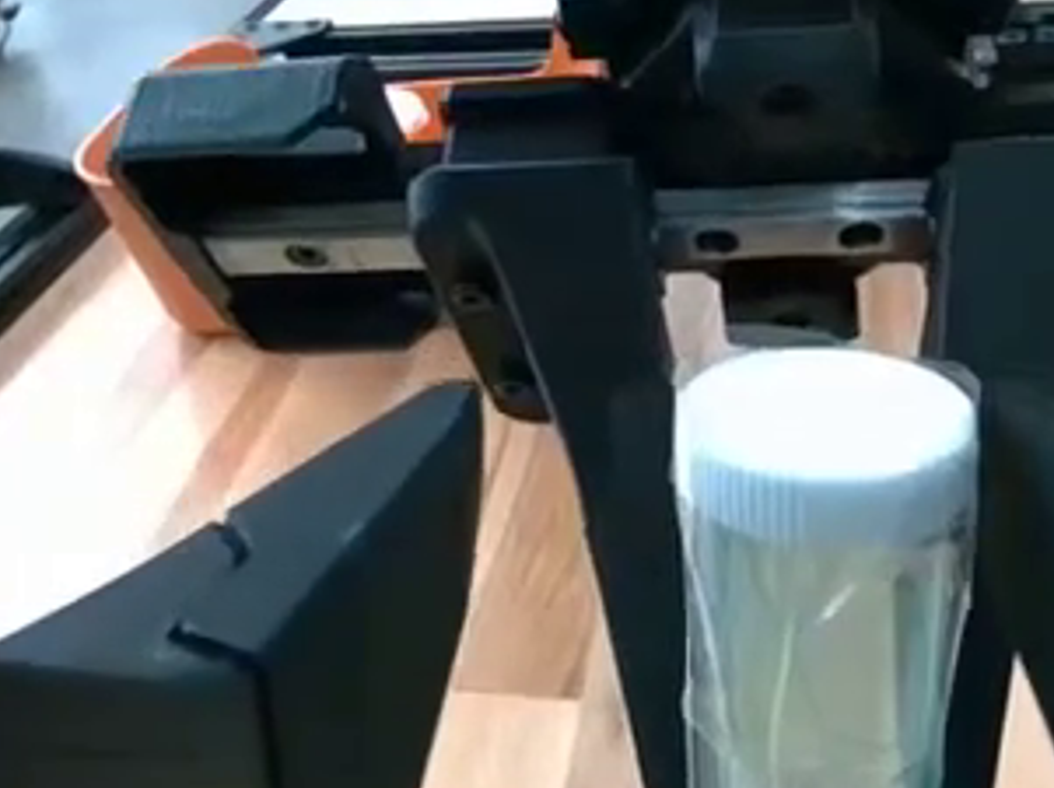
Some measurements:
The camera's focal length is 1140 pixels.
the white cap seen at column 828, row 436 camera depth: 9 cm
